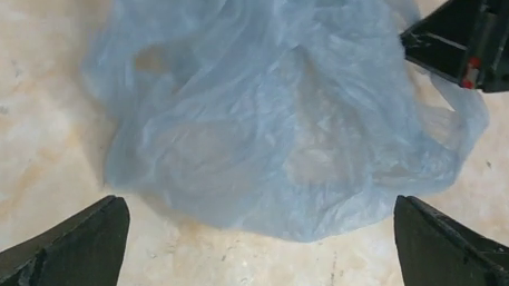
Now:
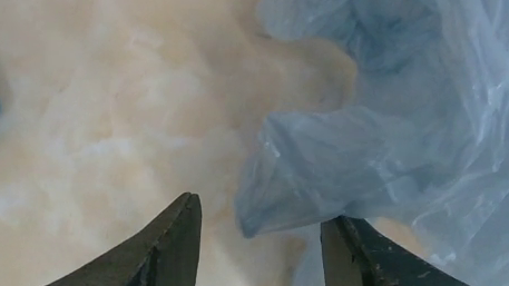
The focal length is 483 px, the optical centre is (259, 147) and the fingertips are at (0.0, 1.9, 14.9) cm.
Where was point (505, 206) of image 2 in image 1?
[240, 38]
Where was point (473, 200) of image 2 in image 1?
[225, 32]
